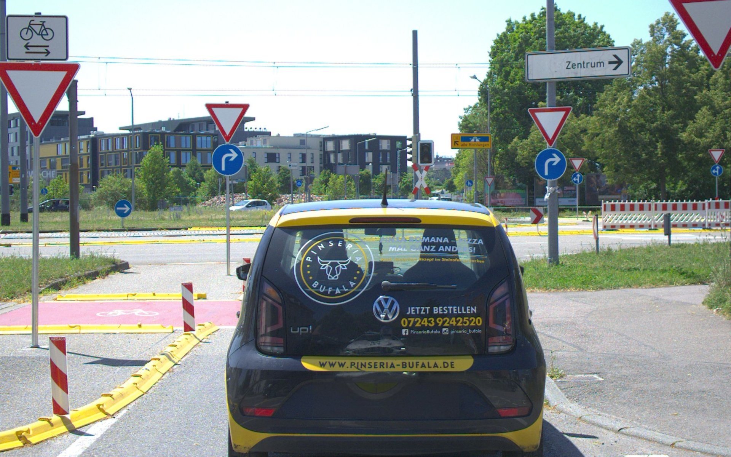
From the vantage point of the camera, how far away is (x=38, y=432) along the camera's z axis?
8179 mm

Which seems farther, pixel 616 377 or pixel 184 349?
pixel 184 349

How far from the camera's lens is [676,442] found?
26.4 feet

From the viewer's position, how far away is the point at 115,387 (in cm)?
1040

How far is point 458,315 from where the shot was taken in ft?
20.3

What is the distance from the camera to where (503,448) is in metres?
5.99

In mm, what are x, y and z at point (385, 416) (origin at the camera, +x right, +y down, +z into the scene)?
(102, 886, 6064)

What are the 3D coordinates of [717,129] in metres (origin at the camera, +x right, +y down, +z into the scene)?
(21.34, -5.67, 78.65)

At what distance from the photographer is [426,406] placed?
6147 mm

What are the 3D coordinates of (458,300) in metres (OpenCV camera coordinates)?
(0.45, 0.36, 6.15)

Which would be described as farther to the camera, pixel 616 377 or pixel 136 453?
pixel 616 377

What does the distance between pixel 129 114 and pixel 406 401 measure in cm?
774

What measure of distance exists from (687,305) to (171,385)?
8.61 metres

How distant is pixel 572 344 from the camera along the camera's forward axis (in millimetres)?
12317

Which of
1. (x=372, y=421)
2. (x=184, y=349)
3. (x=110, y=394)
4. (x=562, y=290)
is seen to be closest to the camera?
(x=372, y=421)

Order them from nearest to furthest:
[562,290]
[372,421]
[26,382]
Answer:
[372,421]
[26,382]
[562,290]

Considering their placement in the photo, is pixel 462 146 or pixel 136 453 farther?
pixel 462 146

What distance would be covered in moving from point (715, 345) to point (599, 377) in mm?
2065

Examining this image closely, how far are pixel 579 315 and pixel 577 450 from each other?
804 cm

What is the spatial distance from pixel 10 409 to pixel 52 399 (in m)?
0.80

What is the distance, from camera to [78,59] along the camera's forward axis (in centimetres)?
1313

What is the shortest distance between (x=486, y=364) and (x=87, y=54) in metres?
10.2

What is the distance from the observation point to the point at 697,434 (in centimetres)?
819
